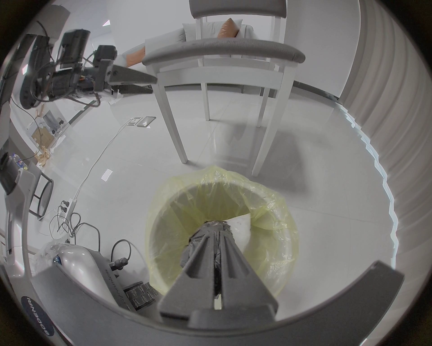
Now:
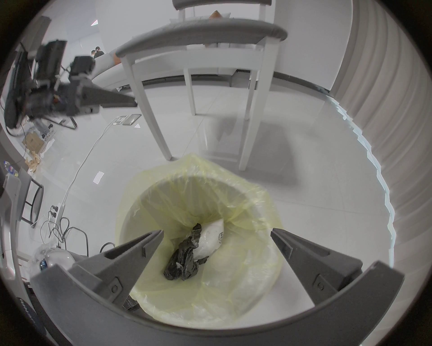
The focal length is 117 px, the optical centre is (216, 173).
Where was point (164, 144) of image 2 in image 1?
[181, 148]
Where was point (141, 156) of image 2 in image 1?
[156, 158]
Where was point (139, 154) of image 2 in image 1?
[154, 156]
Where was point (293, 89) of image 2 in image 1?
[303, 95]
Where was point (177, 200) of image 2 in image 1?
[201, 202]
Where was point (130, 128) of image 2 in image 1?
[145, 130]
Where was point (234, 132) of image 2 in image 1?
[247, 138]
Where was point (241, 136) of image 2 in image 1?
[253, 143]
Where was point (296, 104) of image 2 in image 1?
[306, 112]
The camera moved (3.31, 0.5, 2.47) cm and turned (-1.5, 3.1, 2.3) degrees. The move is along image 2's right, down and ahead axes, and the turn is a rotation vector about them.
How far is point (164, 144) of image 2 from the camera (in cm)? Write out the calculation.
Same point in image 1: (181, 148)
Lens distortion: small
Without the rotation = (181, 148) rotated by (1.5, -3.1, -2.3) degrees = (173, 146)
Disparity in x = 173 − 164 = 9 px, too small to triangulate
Depth by eye ≈ 45.0 cm
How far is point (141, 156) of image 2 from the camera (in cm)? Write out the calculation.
Same point in image 1: (156, 158)
Lens distortion: too large to triangulate
Depth by eye ≈ 53.1 cm
